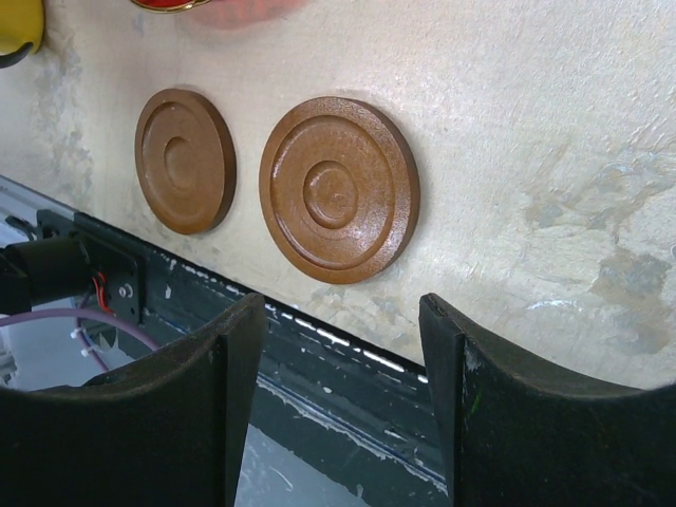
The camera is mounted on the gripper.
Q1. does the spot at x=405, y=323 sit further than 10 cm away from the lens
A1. Yes.

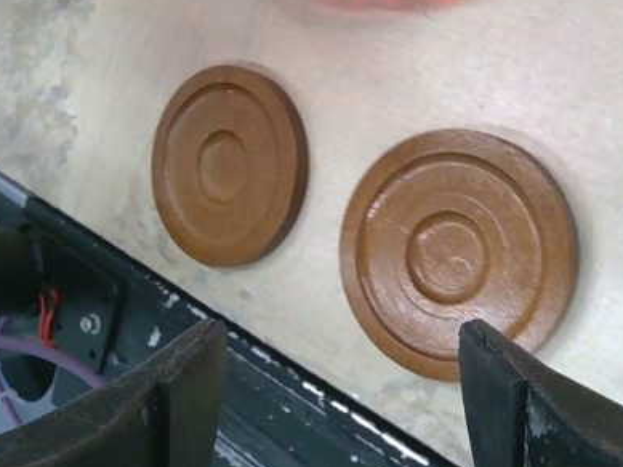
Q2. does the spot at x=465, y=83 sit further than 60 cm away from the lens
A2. No.

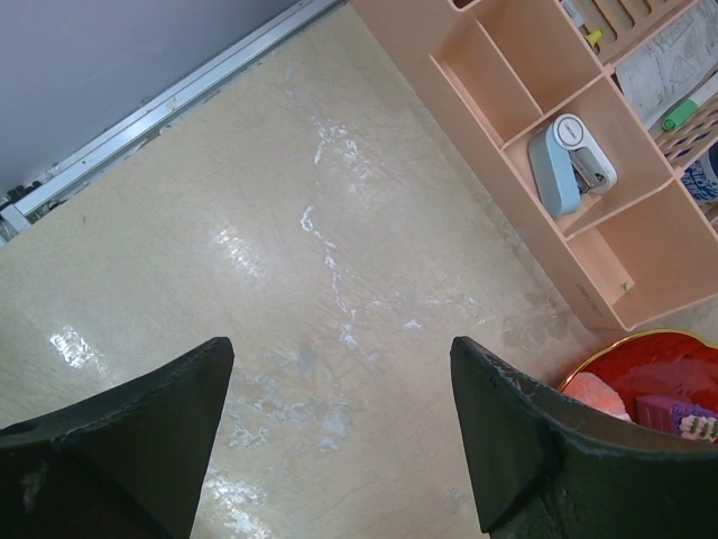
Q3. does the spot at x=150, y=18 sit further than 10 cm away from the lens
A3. Yes.

